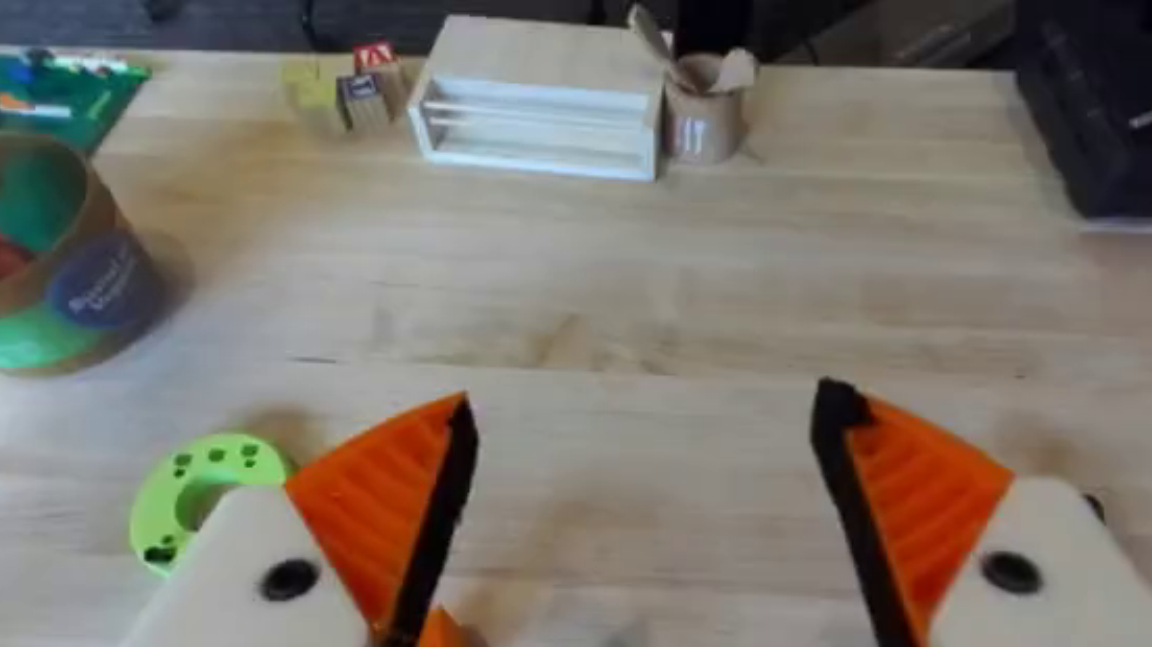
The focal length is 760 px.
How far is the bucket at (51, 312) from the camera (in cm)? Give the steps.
Real size: about 14.7 cm
Edge pixels: (57, 140), (57, 372)
Size in pixels = 372 - 140 = 232 px
Depth = focal length * real size / size in pixels = 760 * 14.7 / 232 = 48.2 cm
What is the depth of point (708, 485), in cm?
46.3
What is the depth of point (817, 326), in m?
0.523
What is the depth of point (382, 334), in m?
0.527
